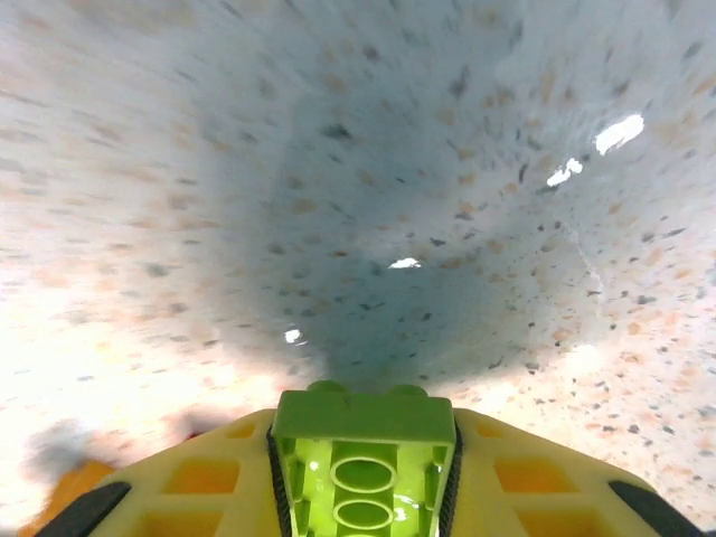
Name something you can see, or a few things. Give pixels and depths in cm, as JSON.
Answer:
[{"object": "small lime-green studded plastic brick", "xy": [364, 433], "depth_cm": 7.4}]

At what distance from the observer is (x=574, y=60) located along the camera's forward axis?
65 millimetres

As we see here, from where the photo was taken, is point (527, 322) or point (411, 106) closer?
point (411, 106)

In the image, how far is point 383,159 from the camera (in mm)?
76

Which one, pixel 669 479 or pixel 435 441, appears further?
pixel 669 479

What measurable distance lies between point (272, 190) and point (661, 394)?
9.6 centimetres

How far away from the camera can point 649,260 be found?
0.266ft

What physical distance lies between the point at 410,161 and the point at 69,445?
13.6 cm

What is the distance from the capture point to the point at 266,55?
6.9cm

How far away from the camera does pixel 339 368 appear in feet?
0.342

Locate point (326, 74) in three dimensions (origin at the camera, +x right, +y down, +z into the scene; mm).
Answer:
(-5, -32, 70)

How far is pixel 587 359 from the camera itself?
9.5cm

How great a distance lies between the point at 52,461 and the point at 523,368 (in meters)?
0.148

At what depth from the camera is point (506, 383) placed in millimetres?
101

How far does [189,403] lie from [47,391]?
42mm

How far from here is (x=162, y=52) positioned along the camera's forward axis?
0.070 metres

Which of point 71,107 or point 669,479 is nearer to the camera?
point 71,107

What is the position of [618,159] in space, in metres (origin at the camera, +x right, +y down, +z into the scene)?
(0.043, -0.019, 0.072)
